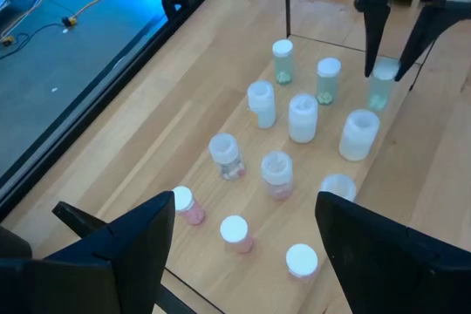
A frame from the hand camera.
Quick check: width of the white cap at [302, 261] (centimeters)? -> 2.6 cm
Give the depth of the white cap at [302, 261] relative to the camera. Measure in centimeters. -> 24.2 cm
From where this photo was taken, how far away is the pink bottle at [190, 210] (centimeters)? -> 30.5 cm
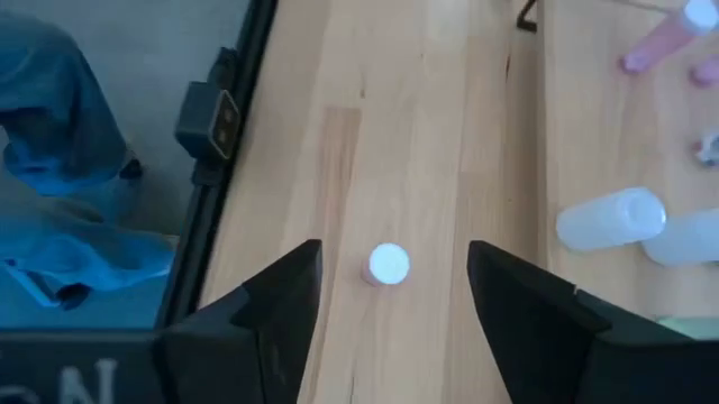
Give the depth of the white cap at [388, 268] relative to the camera. Measure in centimeters. -> 23.5 cm
From where this photo was taken, how far away is the pink bottle at [692, 21] (centimeters)? -> 26.7 cm
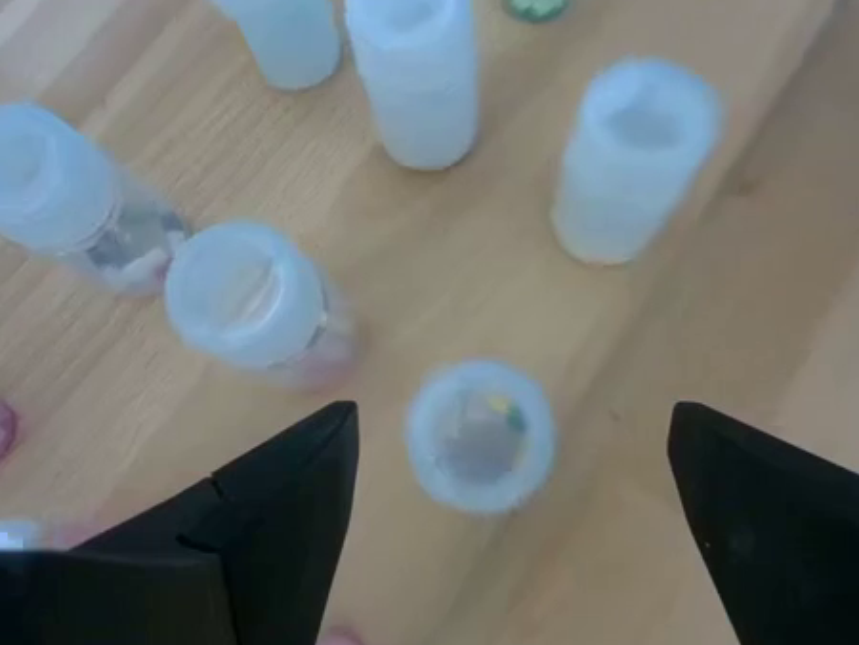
Give the depth of the white cap at [245, 285] relative to the camera. Measure in centimeters. -> 14.0 cm
